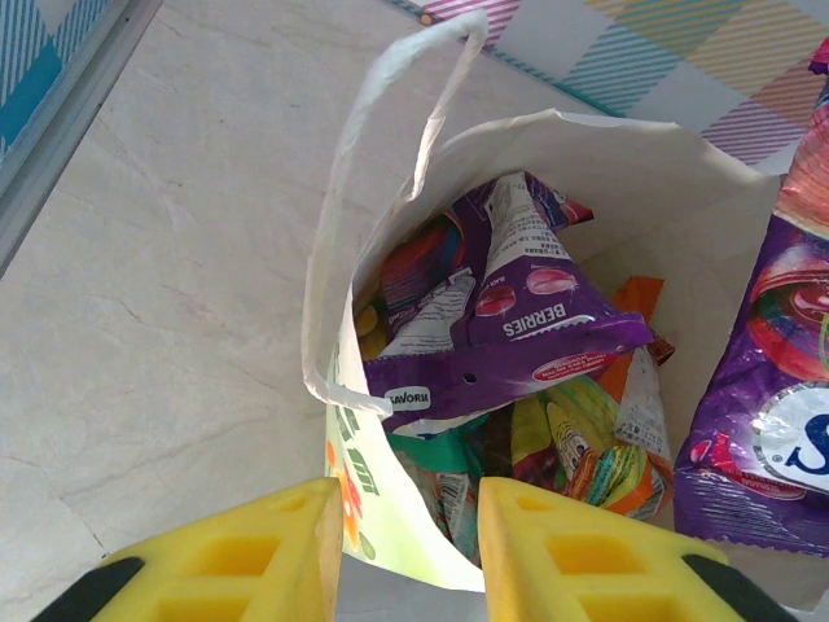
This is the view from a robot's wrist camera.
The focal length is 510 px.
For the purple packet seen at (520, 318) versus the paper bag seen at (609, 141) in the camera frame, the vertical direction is down.
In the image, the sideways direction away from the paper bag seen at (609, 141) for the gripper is left.
